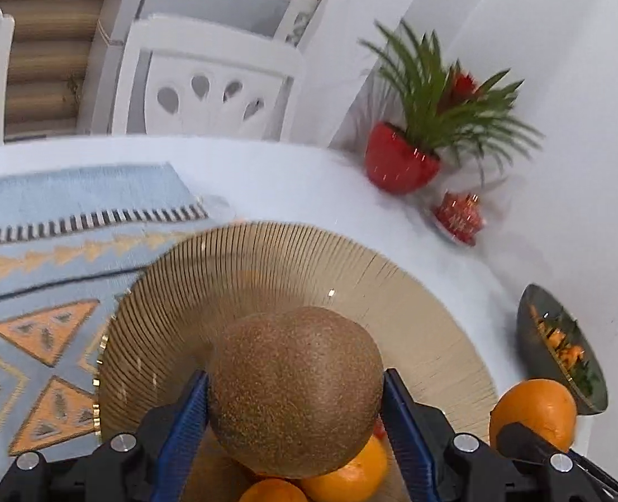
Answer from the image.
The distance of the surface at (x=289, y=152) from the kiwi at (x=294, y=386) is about 558 mm.
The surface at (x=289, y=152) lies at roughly 599 mm from the camera.
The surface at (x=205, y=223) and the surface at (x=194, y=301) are 133 mm apart.
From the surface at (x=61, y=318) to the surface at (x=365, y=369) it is 205 mm.
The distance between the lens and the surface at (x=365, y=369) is 94 mm.
